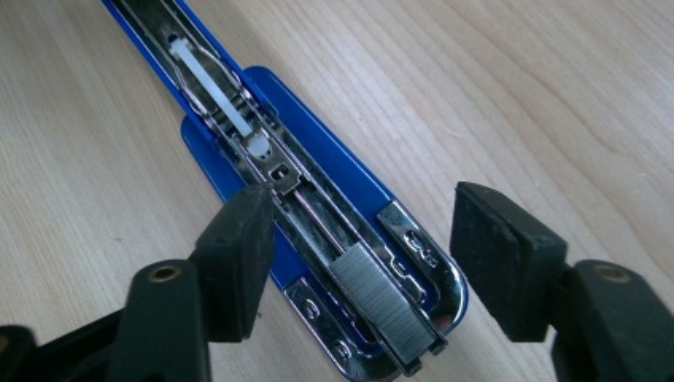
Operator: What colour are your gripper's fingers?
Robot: Black
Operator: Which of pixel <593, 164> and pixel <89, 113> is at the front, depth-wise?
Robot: pixel <593, 164>
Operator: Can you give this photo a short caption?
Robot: An opened blue stapler loaded with staples on a wood-grain surface.
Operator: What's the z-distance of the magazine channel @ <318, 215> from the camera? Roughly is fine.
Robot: It's about 128 mm away.
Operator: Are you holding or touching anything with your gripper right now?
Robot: No, my gripper's fingers are open and don't appear to be holding anything.
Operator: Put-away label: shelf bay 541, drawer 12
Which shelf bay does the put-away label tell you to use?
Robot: The label says shelf bay 541.
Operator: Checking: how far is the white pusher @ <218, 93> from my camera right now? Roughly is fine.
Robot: Depth: 124 mm.
